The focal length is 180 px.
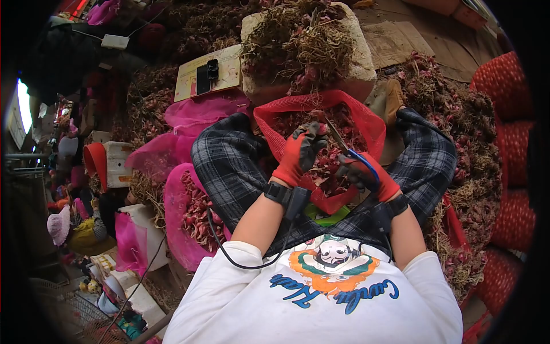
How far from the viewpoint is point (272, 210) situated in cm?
34.2

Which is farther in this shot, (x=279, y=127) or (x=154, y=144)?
(x=154, y=144)

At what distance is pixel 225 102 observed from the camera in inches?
27.93

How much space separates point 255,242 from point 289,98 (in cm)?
37.4

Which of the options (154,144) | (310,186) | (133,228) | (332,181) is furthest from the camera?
(133,228)

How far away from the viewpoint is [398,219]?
11.59 inches

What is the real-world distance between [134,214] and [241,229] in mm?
989

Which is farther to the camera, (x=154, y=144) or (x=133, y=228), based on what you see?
(x=133, y=228)

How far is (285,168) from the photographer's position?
1.166 feet

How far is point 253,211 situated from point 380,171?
0.928 feet

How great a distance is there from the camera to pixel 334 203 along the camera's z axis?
43.8 centimetres

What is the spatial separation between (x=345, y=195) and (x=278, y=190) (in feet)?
0.684

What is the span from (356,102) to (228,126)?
386 millimetres

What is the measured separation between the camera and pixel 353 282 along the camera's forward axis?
0.197 metres

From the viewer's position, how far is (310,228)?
1.365 ft

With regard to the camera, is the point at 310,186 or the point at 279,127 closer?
the point at 310,186

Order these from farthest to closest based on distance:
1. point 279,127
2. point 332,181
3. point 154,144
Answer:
point 154,144 → point 279,127 → point 332,181

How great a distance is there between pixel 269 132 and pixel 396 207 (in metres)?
0.366

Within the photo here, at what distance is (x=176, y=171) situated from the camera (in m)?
0.508

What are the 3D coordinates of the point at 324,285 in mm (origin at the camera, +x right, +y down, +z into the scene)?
(74, 168, 206)

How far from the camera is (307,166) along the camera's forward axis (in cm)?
39.5

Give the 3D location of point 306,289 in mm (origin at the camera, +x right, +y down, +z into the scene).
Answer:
(46, 169, 201)

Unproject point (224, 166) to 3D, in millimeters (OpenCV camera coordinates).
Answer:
(-104, -4, 368)
